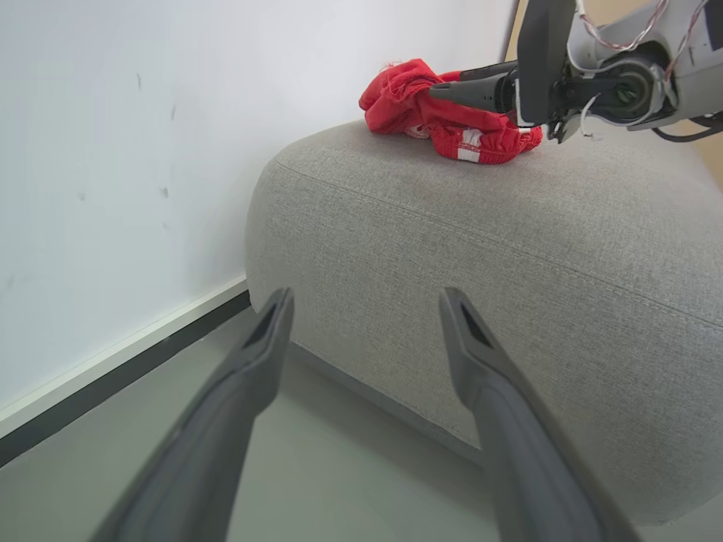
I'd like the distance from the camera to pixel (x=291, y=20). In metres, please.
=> 0.548
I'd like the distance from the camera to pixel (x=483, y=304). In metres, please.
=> 0.322
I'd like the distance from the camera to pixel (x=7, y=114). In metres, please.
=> 0.322
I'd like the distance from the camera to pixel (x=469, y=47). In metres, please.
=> 1.071
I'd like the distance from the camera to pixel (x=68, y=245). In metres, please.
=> 0.403
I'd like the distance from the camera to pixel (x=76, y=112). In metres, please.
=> 0.367
